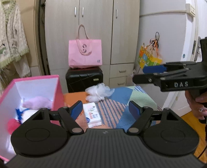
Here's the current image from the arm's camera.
Which is nearest the camera out of the spot at pixel (116, 69) and the tissue pack near (92, 114)?
A. the tissue pack near (92, 114) B. the spot at pixel (116, 69)
A
Which is nearest the camera out of the patchwork cloth near (124, 98) and the spot at pixel (58, 118)?
A. the patchwork cloth near (124, 98) B. the spot at pixel (58, 118)
B
Which is nearest the camera out of the spot at pixel (109, 93) and the spot at pixel (130, 12)?
A. the spot at pixel (130, 12) B. the spot at pixel (109, 93)
B
Which is nearest the camera out of the spot at pixel (153, 107) and the spot at pixel (149, 34)?
A. the spot at pixel (149, 34) B. the spot at pixel (153, 107)
B
Where along the depth axis is the spot at pixel (126, 10), counting from the camera?
A. 34.1 in B. 17.0 in C. 68.2 in
A
